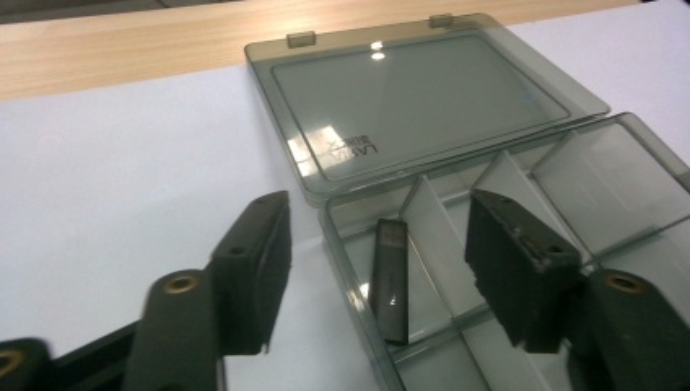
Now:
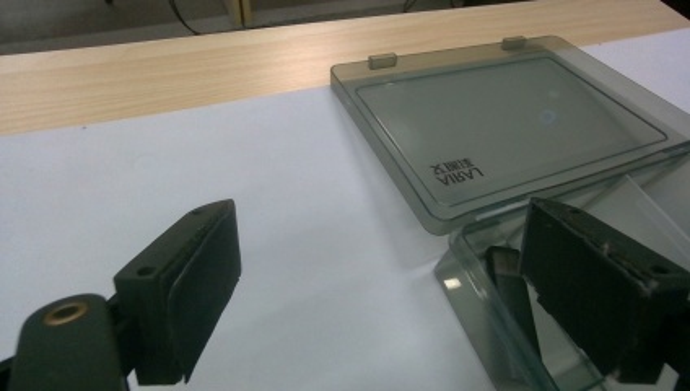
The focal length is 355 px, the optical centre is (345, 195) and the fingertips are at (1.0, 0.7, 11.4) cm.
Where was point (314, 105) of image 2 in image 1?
[229, 84]
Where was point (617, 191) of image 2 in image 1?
[501, 165]
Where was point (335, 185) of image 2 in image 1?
[237, 161]
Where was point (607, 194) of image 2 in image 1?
[494, 168]
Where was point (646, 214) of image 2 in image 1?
[520, 186]
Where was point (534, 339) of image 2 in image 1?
[406, 305]
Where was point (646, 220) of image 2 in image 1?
[521, 192]
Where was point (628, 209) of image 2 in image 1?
[510, 182]
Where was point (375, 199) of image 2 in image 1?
[275, 175]
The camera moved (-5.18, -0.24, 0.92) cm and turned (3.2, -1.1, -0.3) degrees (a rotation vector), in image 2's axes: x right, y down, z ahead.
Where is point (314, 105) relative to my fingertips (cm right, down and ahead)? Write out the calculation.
Same point in image 1: (229, 84)
Lens distortion: small
With the camera's turn undone = (229, 84) rotated by (-3.2, 1.1, 0.3) degrees = (239, 105)
Shift in x = 239 - 314 = -75 px
Pixels from centre = 239 - 345 = -106 px
Depth = (focal length * move right - pixels from centre * move ahead) / shift = (355 * (-5.18) - (-106) * 0.92) / (-75) = (-1838.9 - (-97.52)) / (-75) = -1741.38 / (-75) = 23.2 cm
Right of the camera = (x - centre x) * depth / focal length = (314 - 345) * 23.2 / 355 = -2.0 cm
Down from the camera = (y - centre y) * depth / focal length = (105 - 195) * 23.2 / 355 = -5.9 cm
From the fingertips = (right, down, depth) - fingertips = (-2.0, -5.9, 23.2) - (1.0, 0.7, 11.4) = (-3.0, -6.6, 11.8) cm
Is that point where the fingertips would close? no
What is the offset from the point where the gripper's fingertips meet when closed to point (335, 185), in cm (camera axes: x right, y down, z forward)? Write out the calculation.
Same point in image 1: (237, 161)
Lens distortion: small
With the camera's turn undone = (237, 161) rotated by (-3.2, 1.1, 0.3) degrees = (245, 181)
Shift in x = 245 - 335 = -90 px
Pixels from centre = 245 - 345 = -100 px
Depth = (focal length * move right - pixels from centre * move ahead) / shift = (355 * (-5.18) - (-100) * 0.92) / (-90) = (-1838.9 - (-92)) / (-90) = -1746.9 / (-90) = 19.4 cm
Right of the camera = (x - centre x) * depth / focal length = (335 - 345) * 19.4 / 355 = -0.5 cm
Down from the camera = (y - centre y) * depth / focal length = (185 - 195) * 19.4 / 355 = -0.5 cm
From the fingertips = (right, down, depth) - fingertips = (-0.5, -0.5, 19.4) - (1.0, 0.7, 11.4) = (-1.5, -1.2, 8.0) cm
Is that point where the fingertips would close? no
